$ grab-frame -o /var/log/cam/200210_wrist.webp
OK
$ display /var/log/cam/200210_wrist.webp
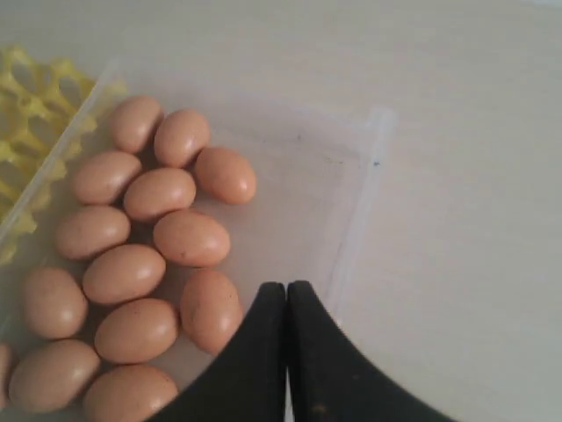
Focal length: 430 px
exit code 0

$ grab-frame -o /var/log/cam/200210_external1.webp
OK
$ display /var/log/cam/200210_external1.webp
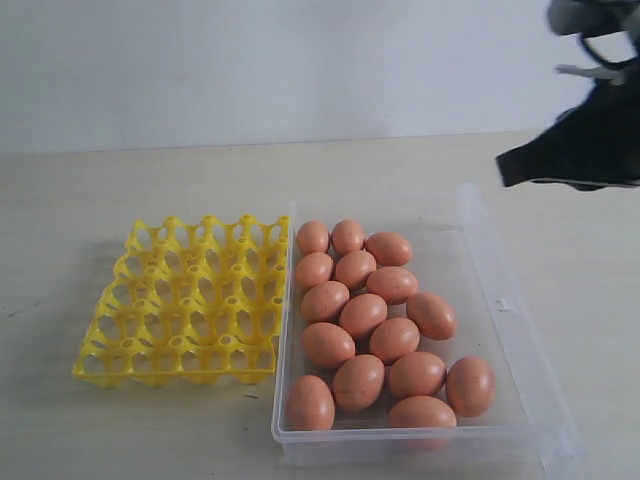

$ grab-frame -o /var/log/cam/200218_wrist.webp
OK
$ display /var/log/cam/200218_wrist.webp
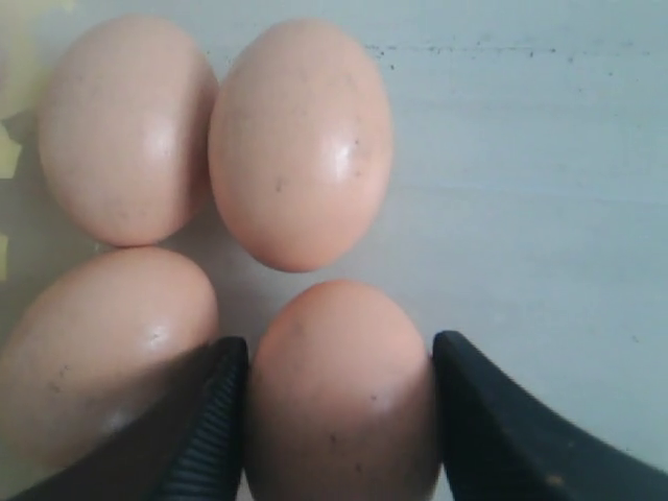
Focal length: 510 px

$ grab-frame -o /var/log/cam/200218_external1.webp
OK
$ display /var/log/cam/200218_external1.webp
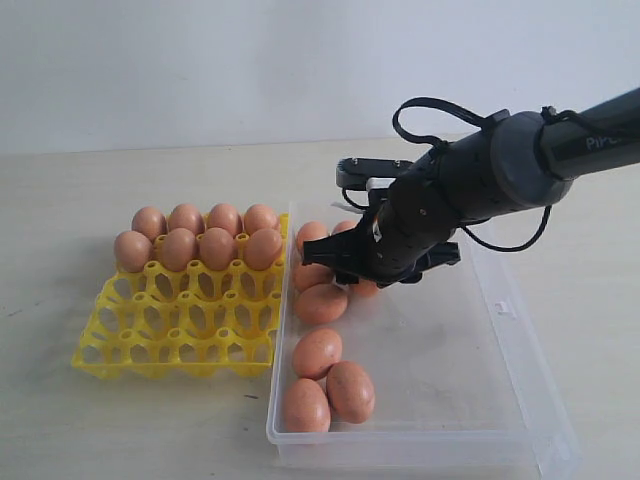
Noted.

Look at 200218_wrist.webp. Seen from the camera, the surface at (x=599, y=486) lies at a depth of 2.4 in.
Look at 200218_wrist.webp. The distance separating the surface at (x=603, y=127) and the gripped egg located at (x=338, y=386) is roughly 3.9 in.
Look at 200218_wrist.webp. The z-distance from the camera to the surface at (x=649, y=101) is 5.3 in.
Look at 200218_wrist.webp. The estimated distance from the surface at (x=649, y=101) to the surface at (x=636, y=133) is 0.4 in.
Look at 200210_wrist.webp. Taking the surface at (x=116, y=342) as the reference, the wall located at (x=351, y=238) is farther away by 3.0 in.
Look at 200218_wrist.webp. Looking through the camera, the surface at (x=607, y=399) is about 5.1 in away.
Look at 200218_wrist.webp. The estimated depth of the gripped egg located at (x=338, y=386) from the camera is 3.7 in.
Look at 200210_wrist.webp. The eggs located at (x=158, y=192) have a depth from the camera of 13.1 in.
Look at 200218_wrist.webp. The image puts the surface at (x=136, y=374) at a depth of 4.2 in.
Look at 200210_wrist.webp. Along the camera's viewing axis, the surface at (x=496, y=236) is 14.6 in out.
